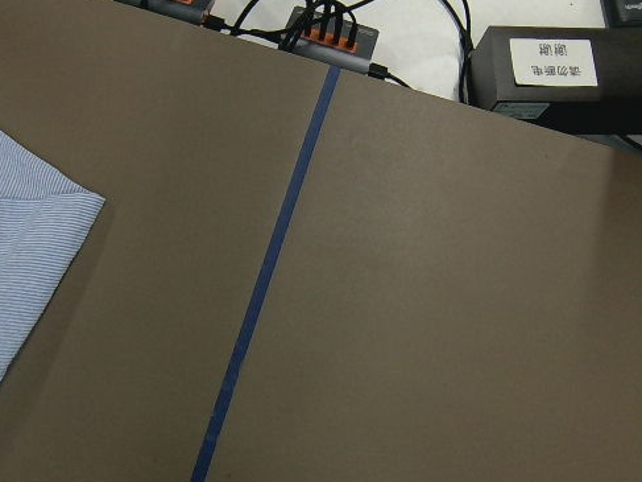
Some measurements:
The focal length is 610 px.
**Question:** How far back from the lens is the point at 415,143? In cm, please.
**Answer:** 51.9 centimetres

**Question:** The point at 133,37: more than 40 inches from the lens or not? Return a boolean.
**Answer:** False

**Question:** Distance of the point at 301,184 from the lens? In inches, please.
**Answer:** 19.6 inches

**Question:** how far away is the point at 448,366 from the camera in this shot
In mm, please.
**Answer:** 469 millimetres

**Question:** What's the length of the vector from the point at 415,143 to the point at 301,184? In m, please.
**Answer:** 0.104 metres

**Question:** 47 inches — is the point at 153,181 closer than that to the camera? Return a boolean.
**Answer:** True

